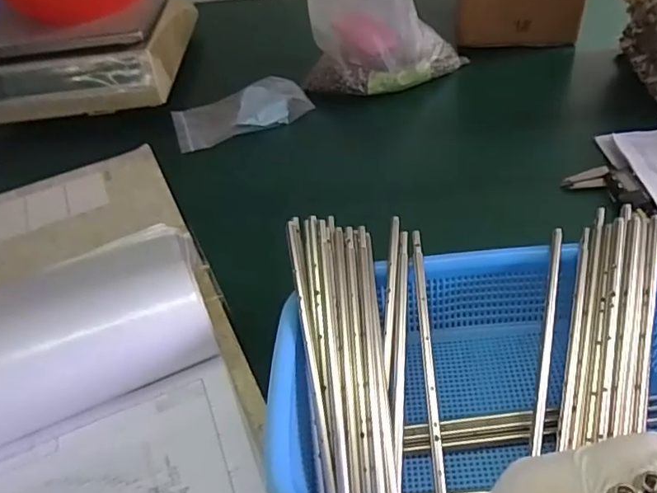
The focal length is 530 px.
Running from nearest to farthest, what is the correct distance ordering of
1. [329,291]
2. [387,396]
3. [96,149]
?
[387,396], [329,291], [96,149]

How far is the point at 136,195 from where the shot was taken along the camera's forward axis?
0.64 meters

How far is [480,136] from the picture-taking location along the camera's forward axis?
0.77 m

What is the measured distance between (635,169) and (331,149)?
372 millimetres

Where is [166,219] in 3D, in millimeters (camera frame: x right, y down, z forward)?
(-173, -27, 597)

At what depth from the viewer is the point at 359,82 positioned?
0.74 metres

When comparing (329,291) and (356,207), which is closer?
(329,291)

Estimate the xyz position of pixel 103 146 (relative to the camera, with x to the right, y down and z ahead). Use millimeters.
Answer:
(-336, -147, 850)

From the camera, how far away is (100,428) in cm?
40.3

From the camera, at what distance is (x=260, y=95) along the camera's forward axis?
30.44 inches

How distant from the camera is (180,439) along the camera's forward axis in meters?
0.39

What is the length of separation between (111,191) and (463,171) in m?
0.46

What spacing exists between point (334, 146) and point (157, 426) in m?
0.45

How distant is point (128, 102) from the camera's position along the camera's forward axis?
77.3 cm

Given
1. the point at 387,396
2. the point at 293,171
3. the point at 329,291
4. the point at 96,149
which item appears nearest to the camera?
the point at 387,396

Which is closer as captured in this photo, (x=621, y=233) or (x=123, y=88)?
(x=621, y=233)

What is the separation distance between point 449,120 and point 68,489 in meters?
0.63

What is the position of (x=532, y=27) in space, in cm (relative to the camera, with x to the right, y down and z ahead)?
(29.2, -30.8, 77.2)

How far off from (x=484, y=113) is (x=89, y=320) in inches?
22.92

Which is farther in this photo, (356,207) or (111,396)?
(356,207)

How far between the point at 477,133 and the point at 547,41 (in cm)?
17.0

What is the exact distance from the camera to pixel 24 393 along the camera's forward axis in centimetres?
39.9

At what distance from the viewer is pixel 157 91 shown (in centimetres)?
75.7
